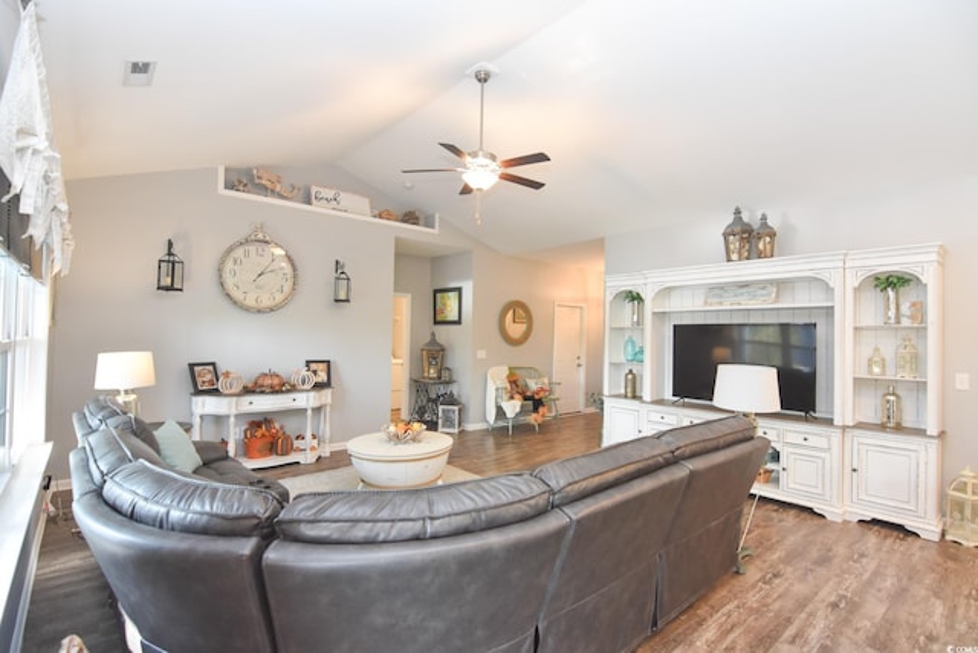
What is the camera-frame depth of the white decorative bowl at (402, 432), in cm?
374.3
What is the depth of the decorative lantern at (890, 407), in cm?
360.6
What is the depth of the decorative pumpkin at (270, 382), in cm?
473.8
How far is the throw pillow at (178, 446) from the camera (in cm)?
267.8
